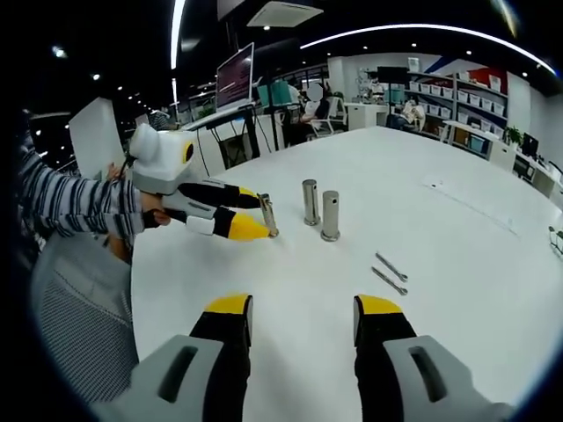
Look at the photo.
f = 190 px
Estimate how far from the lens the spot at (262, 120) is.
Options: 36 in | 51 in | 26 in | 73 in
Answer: 73 in
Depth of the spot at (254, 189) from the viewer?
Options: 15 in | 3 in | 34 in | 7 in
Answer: 15 in
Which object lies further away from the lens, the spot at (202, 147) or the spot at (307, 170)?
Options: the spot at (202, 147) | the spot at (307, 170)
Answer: the spot at (202, 147)
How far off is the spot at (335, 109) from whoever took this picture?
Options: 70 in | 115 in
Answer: 115 in
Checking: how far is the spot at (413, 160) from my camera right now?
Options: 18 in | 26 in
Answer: 18 in
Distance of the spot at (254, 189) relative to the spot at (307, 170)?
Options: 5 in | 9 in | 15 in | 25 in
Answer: 5 in
